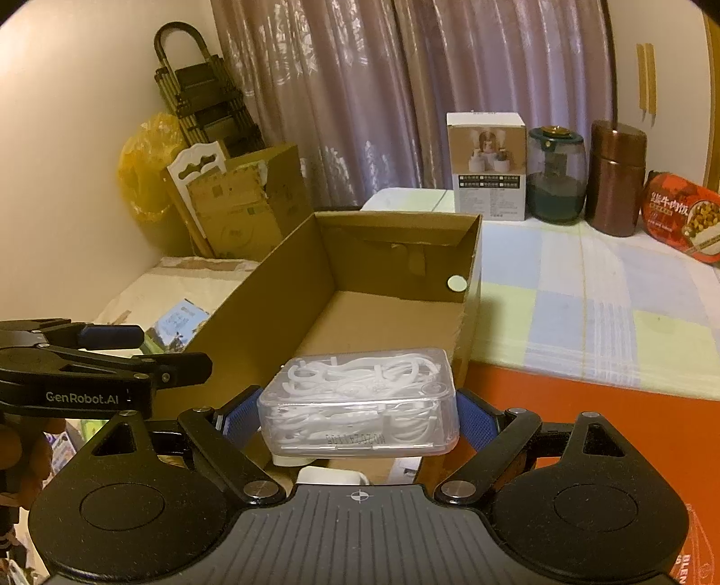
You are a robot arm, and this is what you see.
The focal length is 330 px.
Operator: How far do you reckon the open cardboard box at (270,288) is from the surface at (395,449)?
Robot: about 28.0 cm
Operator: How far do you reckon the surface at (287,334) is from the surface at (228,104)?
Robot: about 178.7 cm
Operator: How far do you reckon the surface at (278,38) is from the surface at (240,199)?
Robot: about 96.9 cm
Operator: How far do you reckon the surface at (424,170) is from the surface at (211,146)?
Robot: about 99.4 cm
